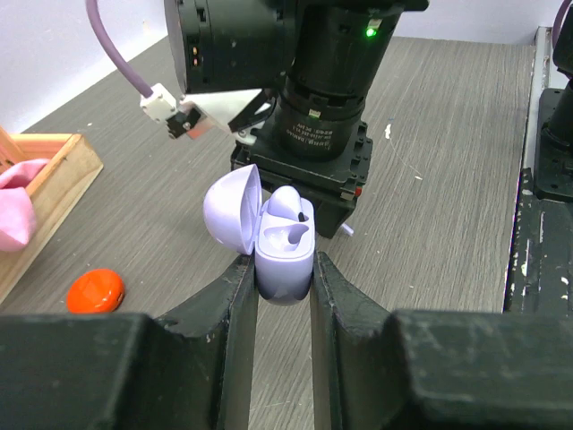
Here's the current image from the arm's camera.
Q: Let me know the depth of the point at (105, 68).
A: It's 26.9 inches away.
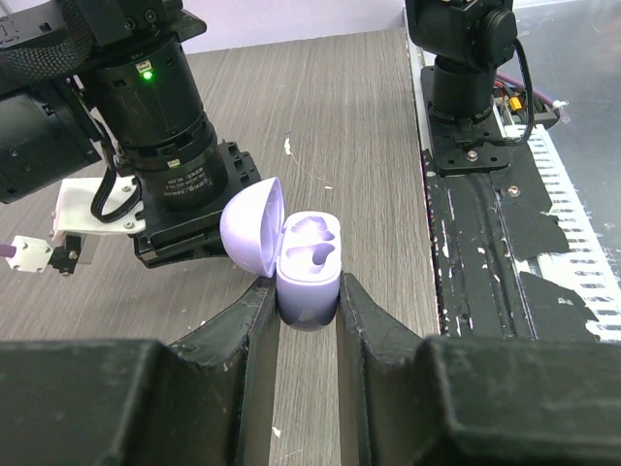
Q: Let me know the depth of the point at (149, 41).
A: It's 7.3 inches away.
